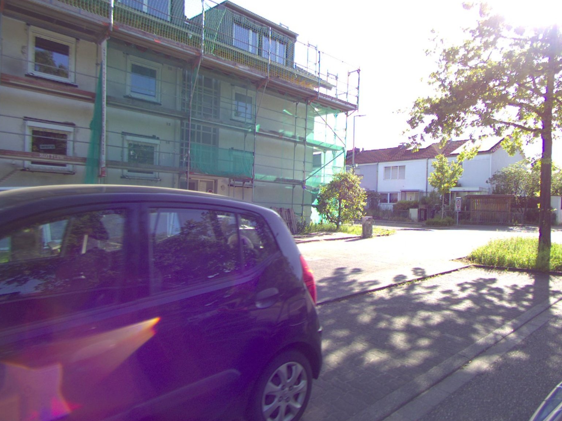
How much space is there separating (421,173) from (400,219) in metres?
8.81

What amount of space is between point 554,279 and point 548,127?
5.21m

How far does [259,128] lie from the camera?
51.3 feet

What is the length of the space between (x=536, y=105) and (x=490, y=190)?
81.1 ft

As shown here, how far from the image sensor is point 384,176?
41.3m

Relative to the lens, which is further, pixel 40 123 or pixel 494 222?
pixel 494 222

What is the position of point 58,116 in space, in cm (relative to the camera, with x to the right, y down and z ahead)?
(-707, -290, 1146)

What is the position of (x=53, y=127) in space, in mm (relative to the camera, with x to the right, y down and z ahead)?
(-7118, -2509, 11255)

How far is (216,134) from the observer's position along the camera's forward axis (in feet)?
46.2

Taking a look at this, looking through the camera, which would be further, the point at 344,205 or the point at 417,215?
the point at 417,215

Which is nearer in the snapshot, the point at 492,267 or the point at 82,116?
the point at 492,267

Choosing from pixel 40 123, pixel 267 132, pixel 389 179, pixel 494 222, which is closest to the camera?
pixel 40 123

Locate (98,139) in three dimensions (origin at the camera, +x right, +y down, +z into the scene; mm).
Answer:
(-5687, -2133, 11240)

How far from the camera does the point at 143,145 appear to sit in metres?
12.3

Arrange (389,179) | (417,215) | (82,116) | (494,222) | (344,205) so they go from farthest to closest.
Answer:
(389,179) > (417,215) > (494,222) > (344,205) > (82,116)

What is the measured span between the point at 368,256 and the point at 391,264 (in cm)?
99

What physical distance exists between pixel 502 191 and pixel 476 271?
23.3m

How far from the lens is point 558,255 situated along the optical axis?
8811mm

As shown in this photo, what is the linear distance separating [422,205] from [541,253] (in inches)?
906

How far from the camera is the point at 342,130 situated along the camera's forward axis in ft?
63.3

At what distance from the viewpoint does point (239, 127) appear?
14838 mm

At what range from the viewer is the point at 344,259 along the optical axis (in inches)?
344

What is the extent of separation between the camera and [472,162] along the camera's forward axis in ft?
112
